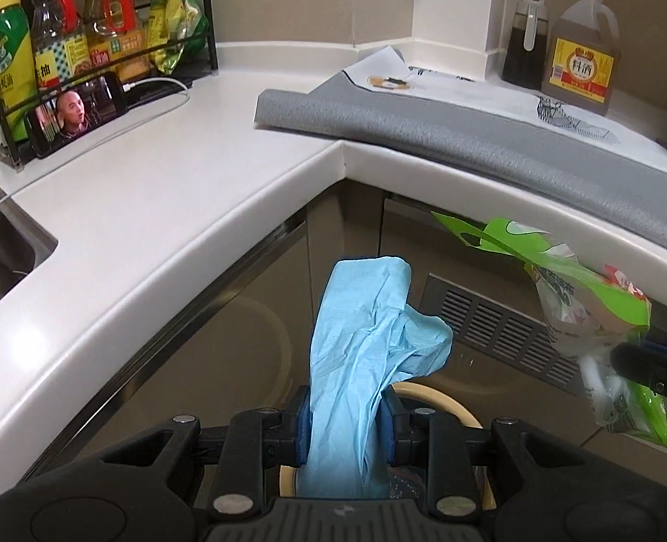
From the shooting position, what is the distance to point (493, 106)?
467mm

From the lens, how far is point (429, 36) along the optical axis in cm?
66.5

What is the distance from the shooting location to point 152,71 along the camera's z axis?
0.56 metres

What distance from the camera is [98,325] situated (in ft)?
0.64

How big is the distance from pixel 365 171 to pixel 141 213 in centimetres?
22.5

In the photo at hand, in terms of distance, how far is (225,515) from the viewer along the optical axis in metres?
0.06

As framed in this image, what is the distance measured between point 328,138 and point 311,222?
0.10 meters

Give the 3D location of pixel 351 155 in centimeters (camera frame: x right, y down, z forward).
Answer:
(1.8, -12.0, 38.5)

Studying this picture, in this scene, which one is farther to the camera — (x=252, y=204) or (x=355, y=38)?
(x=355, y=38)

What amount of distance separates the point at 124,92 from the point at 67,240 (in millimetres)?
389

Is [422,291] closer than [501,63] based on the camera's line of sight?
Yes

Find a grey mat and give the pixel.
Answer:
(511, 150)

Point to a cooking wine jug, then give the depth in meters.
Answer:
(583,64), 0.535 meters

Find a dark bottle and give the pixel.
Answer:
[524, 48]

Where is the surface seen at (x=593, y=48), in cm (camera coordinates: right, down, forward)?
(48.2, -43.6, 50.3)

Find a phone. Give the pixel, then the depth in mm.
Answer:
(77, 115), 459 mm

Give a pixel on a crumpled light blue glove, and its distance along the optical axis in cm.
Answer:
(368, 339), 14.3 cm

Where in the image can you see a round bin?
(440,400)

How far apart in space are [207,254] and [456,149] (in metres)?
0.23

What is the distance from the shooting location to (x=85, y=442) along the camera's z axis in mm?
205

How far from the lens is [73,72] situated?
0.43 meters

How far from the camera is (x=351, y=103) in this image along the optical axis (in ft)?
1.24

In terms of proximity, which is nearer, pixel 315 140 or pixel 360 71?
pixel 315 140
